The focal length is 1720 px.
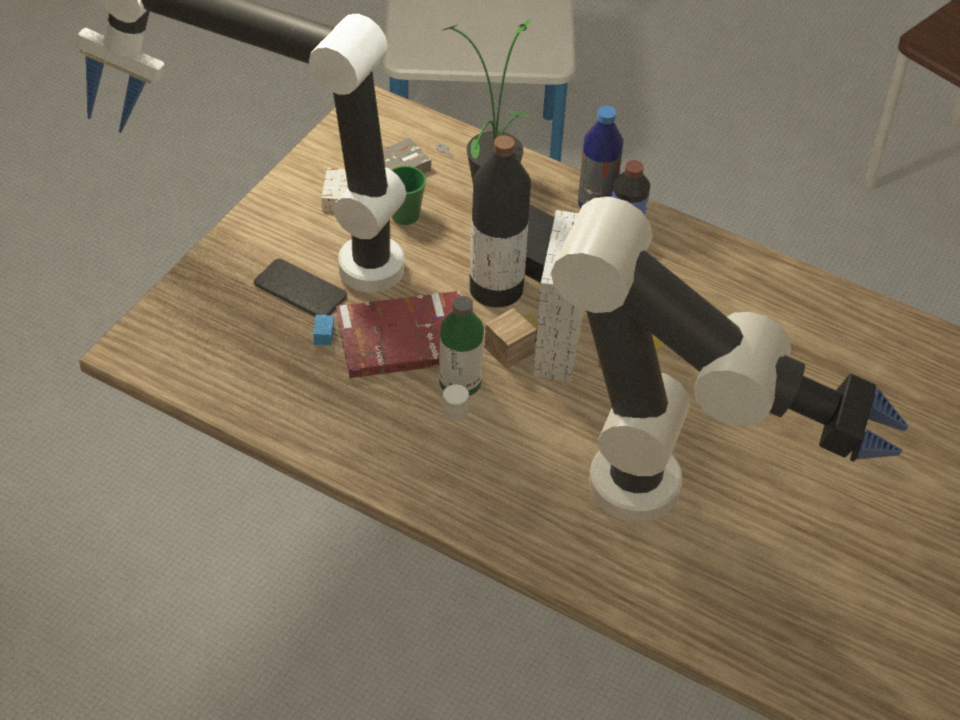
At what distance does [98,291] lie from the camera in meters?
4.048

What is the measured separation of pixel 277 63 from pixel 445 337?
227.1 cm

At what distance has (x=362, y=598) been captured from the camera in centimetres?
350.1

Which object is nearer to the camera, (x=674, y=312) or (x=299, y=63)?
(x=674, y=312)

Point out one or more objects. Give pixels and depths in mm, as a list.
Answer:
- bottle [499, 227]: 2625 mm
- phone [300, 288]: 2761 mm

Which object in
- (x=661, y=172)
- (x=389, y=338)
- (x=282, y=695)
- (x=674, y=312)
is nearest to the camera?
(x=674, y=312)

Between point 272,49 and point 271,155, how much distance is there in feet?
6.068

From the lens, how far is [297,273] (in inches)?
109.58

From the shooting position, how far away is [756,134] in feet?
14.747

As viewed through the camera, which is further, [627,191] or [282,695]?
[282,695]

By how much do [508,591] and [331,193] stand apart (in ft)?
3.401

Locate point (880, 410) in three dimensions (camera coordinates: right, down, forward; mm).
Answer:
(525, 66, 2256)

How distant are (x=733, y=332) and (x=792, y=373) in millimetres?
93

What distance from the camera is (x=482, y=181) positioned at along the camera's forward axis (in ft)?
8.493

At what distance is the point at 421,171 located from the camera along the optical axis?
9.341 ft

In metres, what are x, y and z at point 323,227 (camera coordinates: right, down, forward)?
(-0.260, -0.221, 2.867)

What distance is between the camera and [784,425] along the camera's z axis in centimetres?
261.3

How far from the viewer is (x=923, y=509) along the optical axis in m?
2.515
